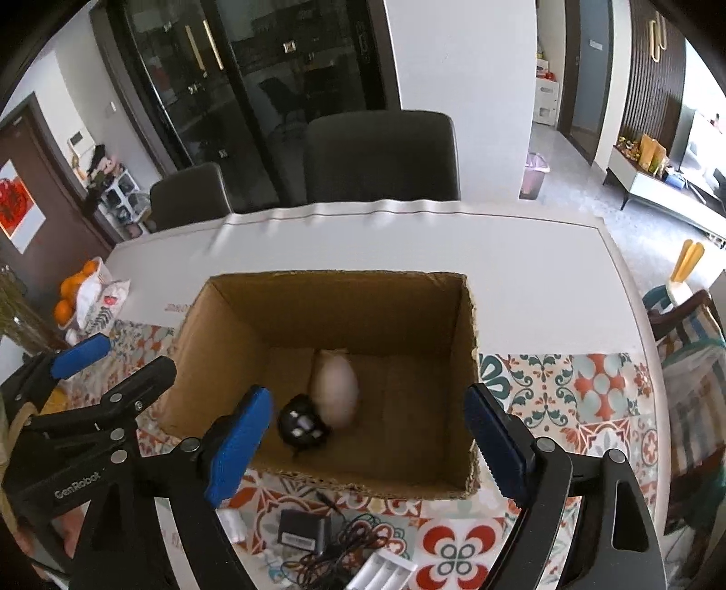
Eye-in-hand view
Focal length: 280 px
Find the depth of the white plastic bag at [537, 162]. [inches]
The depth is 52.5 inches.

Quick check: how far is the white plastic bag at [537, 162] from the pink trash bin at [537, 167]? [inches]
They're about 3.0 inches apart.

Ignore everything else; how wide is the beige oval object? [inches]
Approximately 1.9 inches.

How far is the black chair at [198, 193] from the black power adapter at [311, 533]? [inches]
~29.9 inches

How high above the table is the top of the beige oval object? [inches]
Its top is 1.9 inches up.

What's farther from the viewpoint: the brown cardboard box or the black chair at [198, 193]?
the black chair

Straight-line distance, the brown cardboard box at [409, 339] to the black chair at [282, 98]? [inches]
~56.2 inches

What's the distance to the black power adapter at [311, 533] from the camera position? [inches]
The camera is 8.1 inches from the black power adapter at [311, 533].

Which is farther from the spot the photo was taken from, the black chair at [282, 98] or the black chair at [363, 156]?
The black chair at [282, 98].

